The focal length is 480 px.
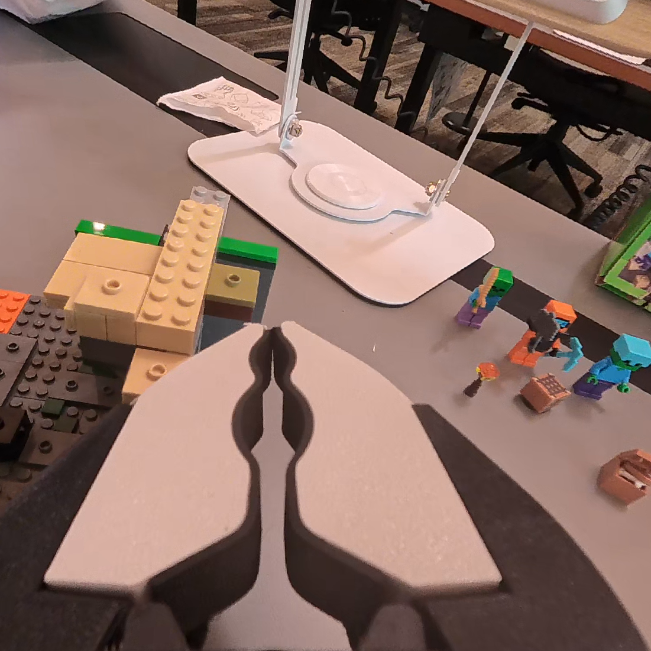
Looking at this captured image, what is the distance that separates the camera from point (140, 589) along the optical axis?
5.8cm

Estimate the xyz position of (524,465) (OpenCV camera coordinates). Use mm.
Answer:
(101, 73, 255)

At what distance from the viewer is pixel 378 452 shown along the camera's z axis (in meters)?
0.084

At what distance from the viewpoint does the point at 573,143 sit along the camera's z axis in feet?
9.524

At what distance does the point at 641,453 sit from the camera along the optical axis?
0.807 feet

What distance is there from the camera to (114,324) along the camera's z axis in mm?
125

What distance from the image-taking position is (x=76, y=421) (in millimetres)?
193

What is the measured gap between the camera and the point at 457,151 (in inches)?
95.78

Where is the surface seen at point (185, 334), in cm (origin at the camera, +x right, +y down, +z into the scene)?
(-4.0, 0.3, 12.8)

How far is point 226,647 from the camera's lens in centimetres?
15.8

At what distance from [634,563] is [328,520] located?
23.0 cm

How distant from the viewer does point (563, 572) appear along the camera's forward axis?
67 mm

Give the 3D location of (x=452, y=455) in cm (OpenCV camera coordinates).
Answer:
(2.2, 2.3, 8.6)
